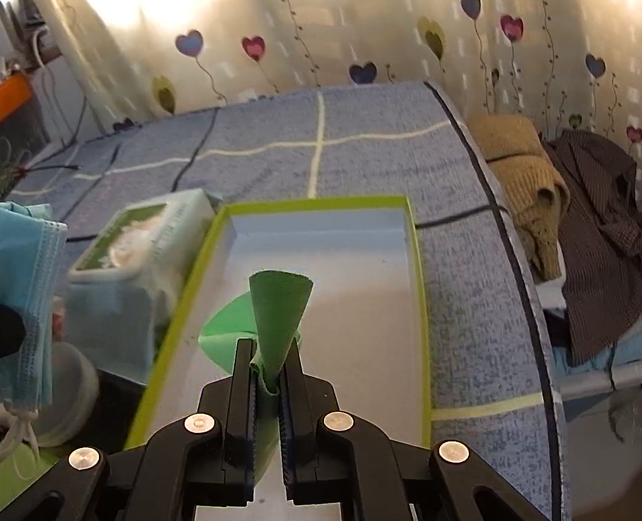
With the spot at pixel 102,401 set to zero depth, the spot at pixel 76,268 sits at 3.5 centimetres.
With the green cloth at 272,314 set to zero depth, the tray at 420,302 sits at 11.3 centimetres.
With the spot at pixel 113,486 set to zero depth, the spot at pixel 142,321 sits at 14.7 centimetres.
With the spot at pixel 480,338 set to zero depth, the spot at pixel 525,48 sits at 30.2 centimetres.
From the viewpoint of this photo, the spot at pixel 372,255 is 28.5 centimetres away.
Going straight from the spot at pixel 76,268 to the tray at 420,302 covers 22.8 centimetres.
The segment joining the spot at pixel 102,401 and the green cloth at 272,314 has a length of 15.9 centimetres.
